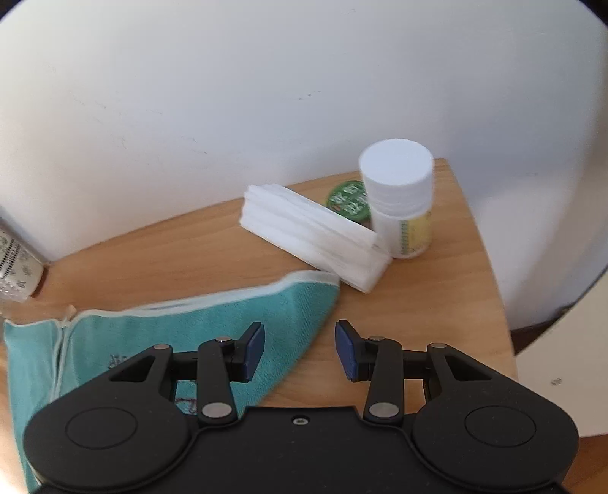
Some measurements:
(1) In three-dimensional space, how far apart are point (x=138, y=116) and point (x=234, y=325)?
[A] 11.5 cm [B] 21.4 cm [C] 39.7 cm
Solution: B
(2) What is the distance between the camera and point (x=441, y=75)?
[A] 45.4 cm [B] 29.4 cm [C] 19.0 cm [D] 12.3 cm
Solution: C
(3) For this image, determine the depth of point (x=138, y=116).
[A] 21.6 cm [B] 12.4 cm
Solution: A
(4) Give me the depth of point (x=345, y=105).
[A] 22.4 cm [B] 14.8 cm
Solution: A
